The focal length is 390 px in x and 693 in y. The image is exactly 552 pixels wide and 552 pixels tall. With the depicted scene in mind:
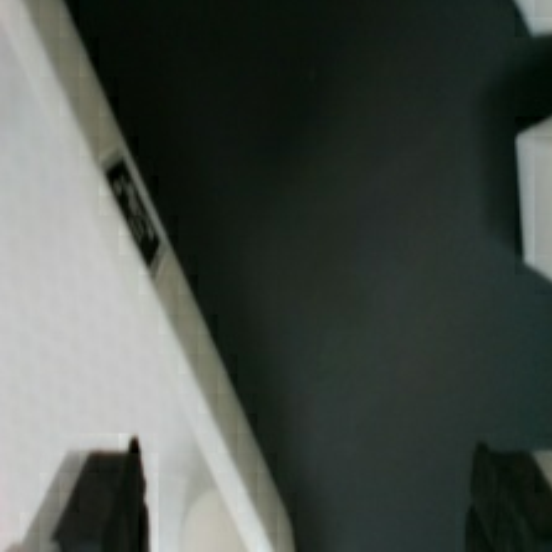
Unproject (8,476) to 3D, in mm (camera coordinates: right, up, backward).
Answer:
(-100, -42, -147)

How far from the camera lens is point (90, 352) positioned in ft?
0.470

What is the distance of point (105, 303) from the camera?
0.462 ft

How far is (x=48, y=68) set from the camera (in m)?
0.104

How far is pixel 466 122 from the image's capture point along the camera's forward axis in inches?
5.80

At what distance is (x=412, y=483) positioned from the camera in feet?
0.558

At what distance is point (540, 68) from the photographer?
14.7 centimetres

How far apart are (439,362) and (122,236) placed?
12.5 centimetres

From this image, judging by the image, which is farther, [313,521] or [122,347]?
[313,521]

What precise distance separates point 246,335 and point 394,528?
8.4 cm

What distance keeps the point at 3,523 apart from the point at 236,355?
95 mm

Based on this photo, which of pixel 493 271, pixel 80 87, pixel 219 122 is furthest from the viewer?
pixel 493 271

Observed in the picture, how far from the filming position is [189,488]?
6.17 inches

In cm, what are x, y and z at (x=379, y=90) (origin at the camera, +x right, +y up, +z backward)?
(3.8, 3.8, -14.2)

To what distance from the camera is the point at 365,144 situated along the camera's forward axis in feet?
0.474

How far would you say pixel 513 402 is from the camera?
16.9 cm

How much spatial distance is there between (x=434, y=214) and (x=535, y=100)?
0.045m

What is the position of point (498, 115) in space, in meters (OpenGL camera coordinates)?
(0.085, 0.035, -0.148)

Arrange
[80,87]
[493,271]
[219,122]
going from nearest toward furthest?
[80,87] → [219,122] → [493,271]

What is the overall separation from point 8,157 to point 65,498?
0.089 meters

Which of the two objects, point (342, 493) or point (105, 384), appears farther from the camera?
point (342, 493)

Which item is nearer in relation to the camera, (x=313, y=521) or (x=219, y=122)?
(x=219, y=122)
